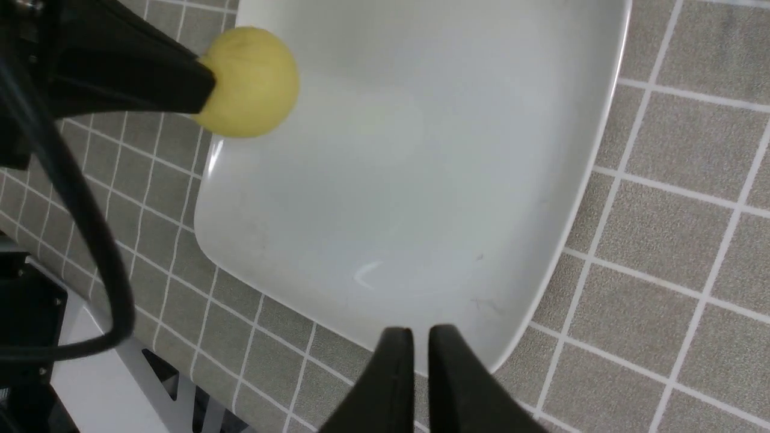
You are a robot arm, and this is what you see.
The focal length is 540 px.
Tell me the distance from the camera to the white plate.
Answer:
Roughly 29.8 centimetres
